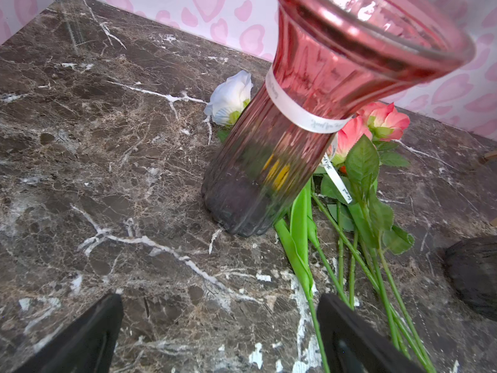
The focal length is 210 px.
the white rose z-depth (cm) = 28.1
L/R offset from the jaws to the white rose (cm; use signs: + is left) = -1.6
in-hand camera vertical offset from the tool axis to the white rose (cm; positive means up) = 6.4
